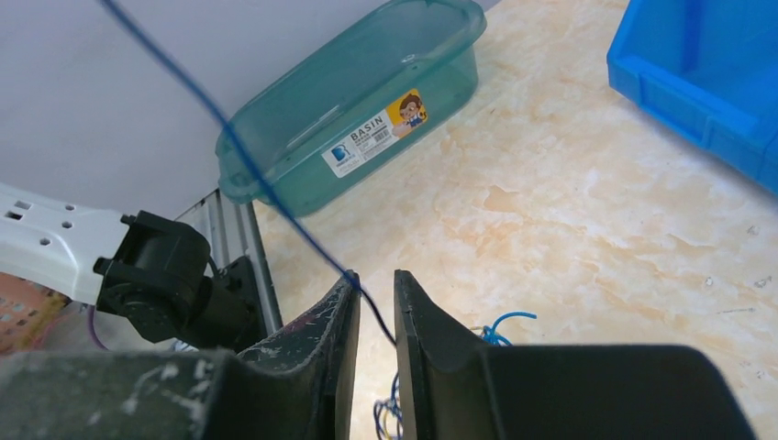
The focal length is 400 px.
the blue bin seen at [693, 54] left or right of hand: right
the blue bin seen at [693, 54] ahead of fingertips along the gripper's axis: 249mm
